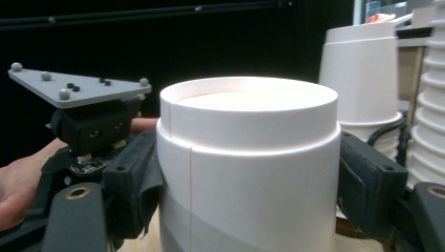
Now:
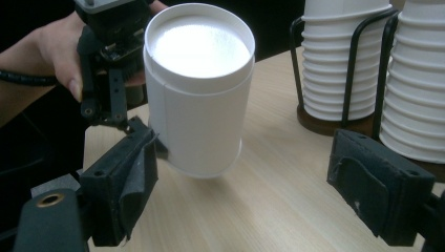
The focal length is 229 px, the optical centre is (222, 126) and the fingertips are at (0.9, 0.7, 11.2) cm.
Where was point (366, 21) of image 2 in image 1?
[381, 131]
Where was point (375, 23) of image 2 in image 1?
[388, 133]
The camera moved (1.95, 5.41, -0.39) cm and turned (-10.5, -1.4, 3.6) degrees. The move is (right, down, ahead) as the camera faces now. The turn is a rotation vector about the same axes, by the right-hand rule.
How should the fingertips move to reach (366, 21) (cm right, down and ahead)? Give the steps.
Match in image 1: (381, 131)
Lens distortion: small
With the camera's turn undone = (381, 131) rotated by (10.5, 1.4, -3.6) degrees = (391, 78)
Disparity in y = 78 - 21 = 57 px
Pixels from centre = 78 - 126 = -48 px
Depth = (focal length * move down - pixels from centre * move ahead) / disparity = (229 * 5.41 - (-48) * (-0.39)) / 57 = (1238.89 - 18.72) / 57 = 1220.17 / 57 = 21.4 cm
Right of the camera ≈ 13.7 cm
Down from the camera ≈ -9.9 cm
From the fingertips = (right, down, depth) - fingertips = (13.7, -9.9, 21.4) - (0.9, 0.7, 11.2) = (12.8, -10.6, 10.2) cm
Is that point where the fingertips would close? no
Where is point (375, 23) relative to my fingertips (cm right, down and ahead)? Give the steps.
Match in image 1: (388, 133)
Lens distortion: small
With the camera's turn undone = (388, 133) rotated by (10.5, 1.4, -3.6) degrees = (398, 79)
Disparity in y = 79 - 23 = 56 px
Pixels from centre = 79 - 126 = -47 px
Depth = (focal length * move down - pixels from centre * move ahead) / disparity = (229 * 5.41 - (-47) * (-0.39)) / 56 = (1238.89 - 18.33) / 56 = 1220.56 / 56 = 21.8 cm
Right of the camera ≈ 14.7 cm
Down from the camera ≈ -9.9 cm
From the fingertips = (right, down, depth) - fingertips = (14.7, -9.9, 21.8) - (0.9, 0.7, 11.2) = (13.8, -10.6, 10.6) cm
Is that point where the fingertips would close? no
